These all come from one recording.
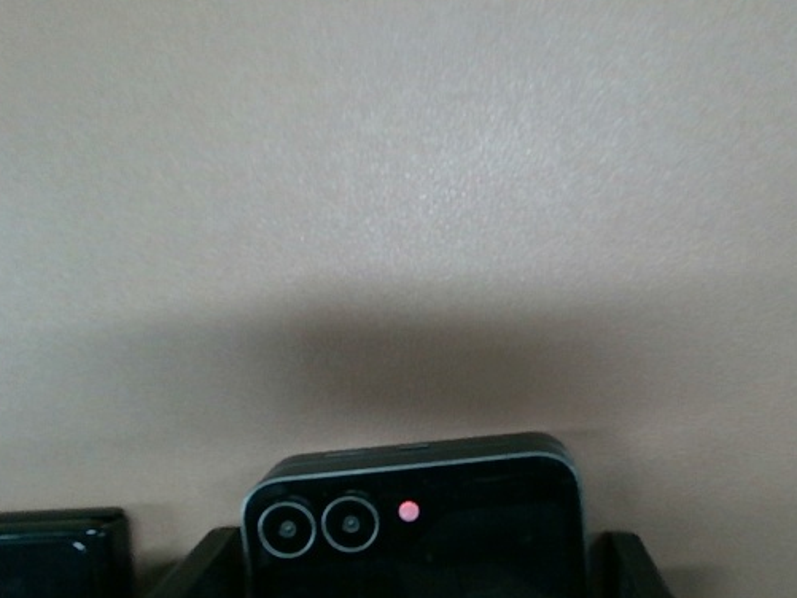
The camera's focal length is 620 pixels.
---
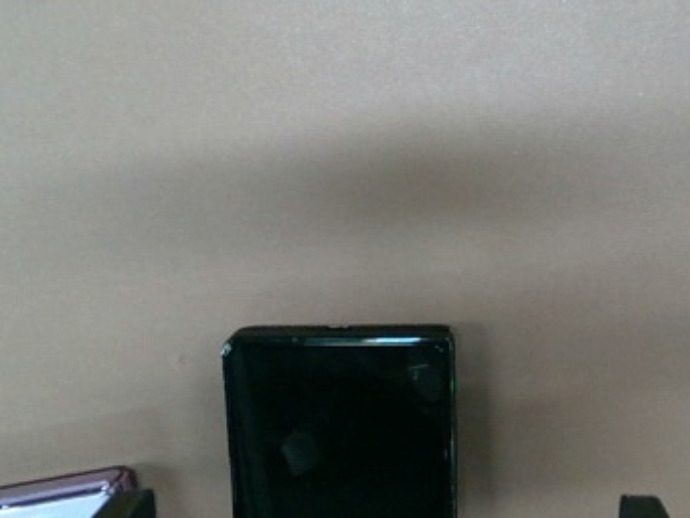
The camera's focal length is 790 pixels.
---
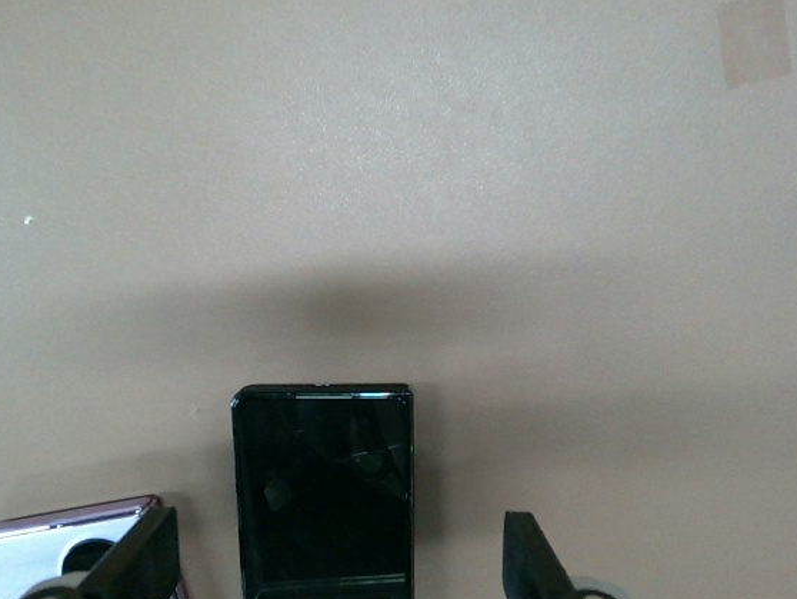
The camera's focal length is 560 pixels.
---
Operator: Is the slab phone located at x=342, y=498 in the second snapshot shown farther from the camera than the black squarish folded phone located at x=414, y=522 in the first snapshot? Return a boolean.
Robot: True
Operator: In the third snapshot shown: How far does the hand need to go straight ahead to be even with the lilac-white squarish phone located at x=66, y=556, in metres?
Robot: 0.051 metres
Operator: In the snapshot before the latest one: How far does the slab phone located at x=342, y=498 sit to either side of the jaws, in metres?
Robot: 0.020 metres to the left
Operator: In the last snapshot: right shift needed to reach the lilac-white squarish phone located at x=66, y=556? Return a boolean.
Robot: False
